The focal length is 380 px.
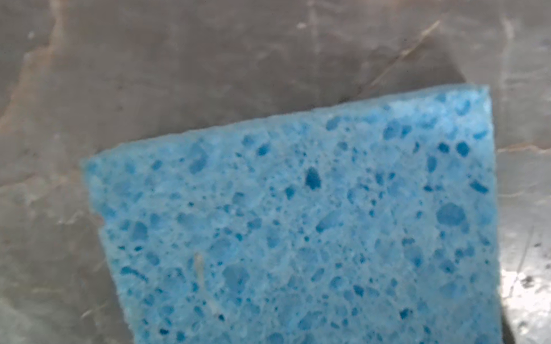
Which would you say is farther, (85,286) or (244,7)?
(85,286)

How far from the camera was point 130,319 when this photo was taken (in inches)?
3.32

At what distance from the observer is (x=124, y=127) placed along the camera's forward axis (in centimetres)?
8.7

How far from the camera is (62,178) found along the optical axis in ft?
0.303

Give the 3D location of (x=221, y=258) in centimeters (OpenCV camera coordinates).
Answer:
(-1.0, 1.6, 7.8)

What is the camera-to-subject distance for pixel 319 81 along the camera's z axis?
0.257 ft

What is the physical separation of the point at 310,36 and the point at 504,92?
42 mm

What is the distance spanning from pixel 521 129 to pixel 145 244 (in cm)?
8.0

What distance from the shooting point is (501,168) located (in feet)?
0.249

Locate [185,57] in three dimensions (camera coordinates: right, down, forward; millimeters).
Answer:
(-17, -22, 82)

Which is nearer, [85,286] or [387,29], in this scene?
[387,29]

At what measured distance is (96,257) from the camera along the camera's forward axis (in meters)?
0.096

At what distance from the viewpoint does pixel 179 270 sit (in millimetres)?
80

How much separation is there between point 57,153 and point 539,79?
10.3cm

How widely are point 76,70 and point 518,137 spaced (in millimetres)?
93

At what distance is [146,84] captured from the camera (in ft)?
0.277

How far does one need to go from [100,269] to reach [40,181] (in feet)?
0.073

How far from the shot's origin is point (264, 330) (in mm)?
79

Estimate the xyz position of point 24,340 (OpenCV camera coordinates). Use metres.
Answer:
(-0.059, 0.038, 0.104)

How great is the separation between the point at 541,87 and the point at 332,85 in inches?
1.72
